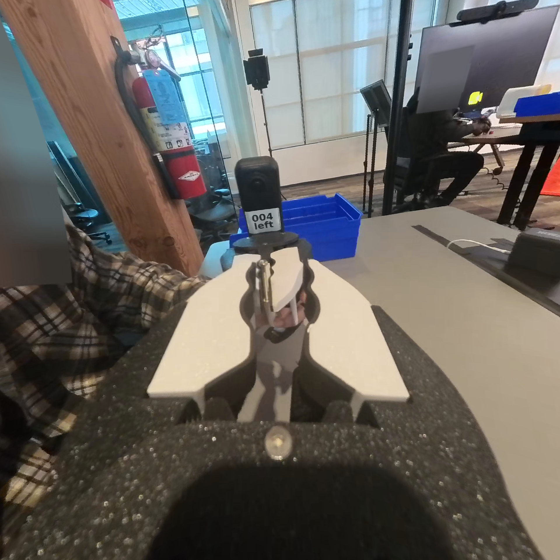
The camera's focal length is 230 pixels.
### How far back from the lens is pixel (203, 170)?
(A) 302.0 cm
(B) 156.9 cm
(A)

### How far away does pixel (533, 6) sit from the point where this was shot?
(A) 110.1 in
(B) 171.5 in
(A)

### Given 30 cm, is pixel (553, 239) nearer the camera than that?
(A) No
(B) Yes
(A)

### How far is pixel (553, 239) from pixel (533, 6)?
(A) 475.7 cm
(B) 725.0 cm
(A)

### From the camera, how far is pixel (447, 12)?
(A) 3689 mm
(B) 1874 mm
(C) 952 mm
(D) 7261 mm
(A)

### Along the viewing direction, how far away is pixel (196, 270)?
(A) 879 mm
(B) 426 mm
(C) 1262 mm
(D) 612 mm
(A)

